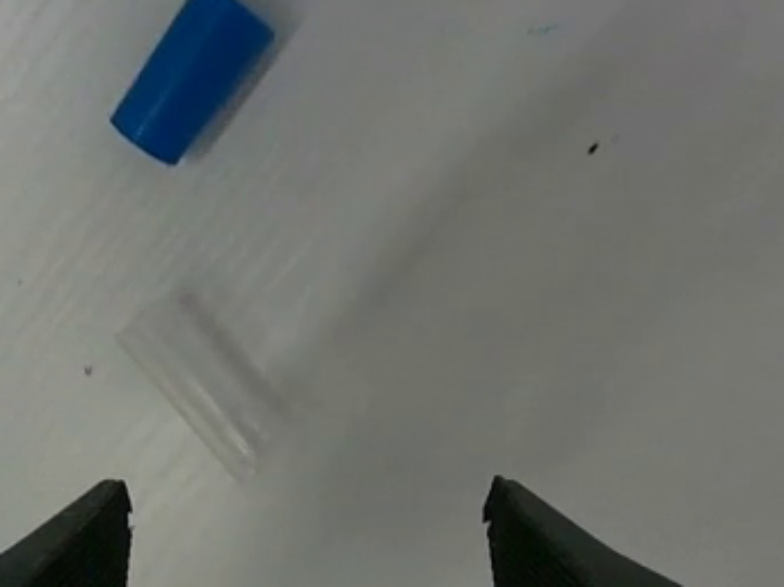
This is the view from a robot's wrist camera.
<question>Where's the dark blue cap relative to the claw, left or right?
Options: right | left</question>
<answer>left</answer>
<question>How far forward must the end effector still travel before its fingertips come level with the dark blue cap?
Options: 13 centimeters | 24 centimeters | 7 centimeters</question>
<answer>7 centimeters</answer>
